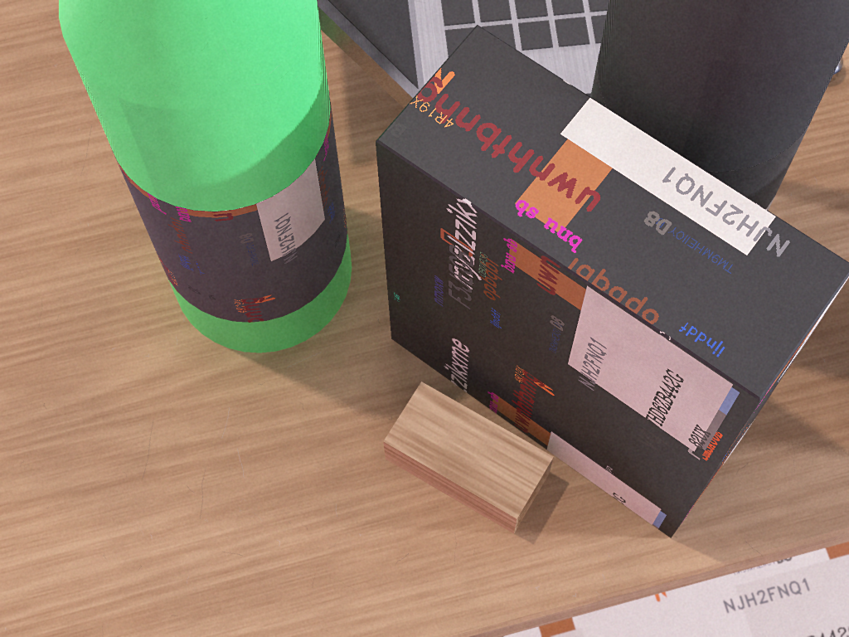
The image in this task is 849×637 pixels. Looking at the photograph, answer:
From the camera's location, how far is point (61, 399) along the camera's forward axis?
692 millimetres

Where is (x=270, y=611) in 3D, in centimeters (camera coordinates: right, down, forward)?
(-6.9, 13.1, 65.4)

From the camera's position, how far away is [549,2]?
758mm

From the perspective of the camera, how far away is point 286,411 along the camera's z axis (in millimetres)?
689

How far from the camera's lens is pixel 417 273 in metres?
0.601

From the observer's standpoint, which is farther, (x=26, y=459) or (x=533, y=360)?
(x=26, y=459)

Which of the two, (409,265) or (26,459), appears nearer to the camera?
(409,265)

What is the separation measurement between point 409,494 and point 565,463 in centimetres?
7.4

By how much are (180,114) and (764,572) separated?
1101 mm

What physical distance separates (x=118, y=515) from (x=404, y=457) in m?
0.135

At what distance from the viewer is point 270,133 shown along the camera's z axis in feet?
1.701

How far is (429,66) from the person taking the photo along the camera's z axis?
744mm

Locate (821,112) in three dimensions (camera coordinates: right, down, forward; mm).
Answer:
(203, -105, 746)

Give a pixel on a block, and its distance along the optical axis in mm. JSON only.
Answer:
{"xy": [468, 457], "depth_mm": 651}

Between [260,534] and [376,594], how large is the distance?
0.060m

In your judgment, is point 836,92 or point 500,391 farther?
point 836,92

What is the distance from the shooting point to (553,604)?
65.5cm

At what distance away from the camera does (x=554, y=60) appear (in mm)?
745
